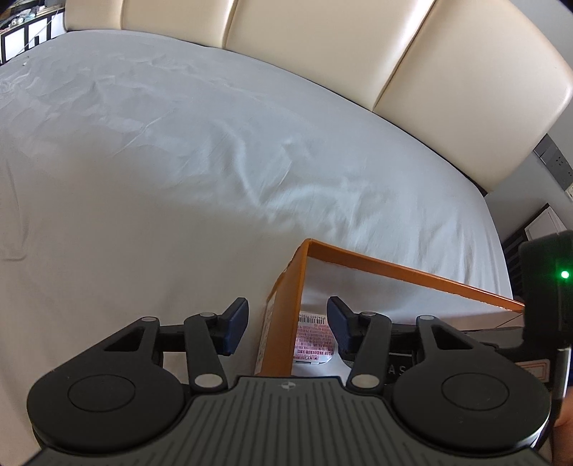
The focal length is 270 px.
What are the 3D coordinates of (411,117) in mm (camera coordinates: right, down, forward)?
(325, -312, 586)

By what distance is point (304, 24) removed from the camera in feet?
1.636

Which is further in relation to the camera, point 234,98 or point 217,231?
point 234,98

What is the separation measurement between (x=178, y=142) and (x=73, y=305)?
257 millimetres

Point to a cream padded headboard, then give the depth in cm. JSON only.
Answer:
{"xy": [430, 72], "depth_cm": 47.8}

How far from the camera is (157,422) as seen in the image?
0.143ft

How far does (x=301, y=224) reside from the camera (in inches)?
12.61

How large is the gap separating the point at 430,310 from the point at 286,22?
683 mm

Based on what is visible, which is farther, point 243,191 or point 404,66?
point 404,66

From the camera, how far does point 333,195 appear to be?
0.369 meters

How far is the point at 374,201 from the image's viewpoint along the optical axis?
15.48 inches

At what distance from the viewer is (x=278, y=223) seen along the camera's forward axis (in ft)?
1.018

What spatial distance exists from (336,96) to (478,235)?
46.8 centimetres

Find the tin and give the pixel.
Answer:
(312,341)

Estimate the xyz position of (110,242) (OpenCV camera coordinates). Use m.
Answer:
(-0.179, 0.004, 0.230)

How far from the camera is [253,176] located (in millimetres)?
342

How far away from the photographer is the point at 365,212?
0.370 meters

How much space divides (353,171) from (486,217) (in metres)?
0.416

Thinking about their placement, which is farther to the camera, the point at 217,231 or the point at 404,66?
the point at 404,66
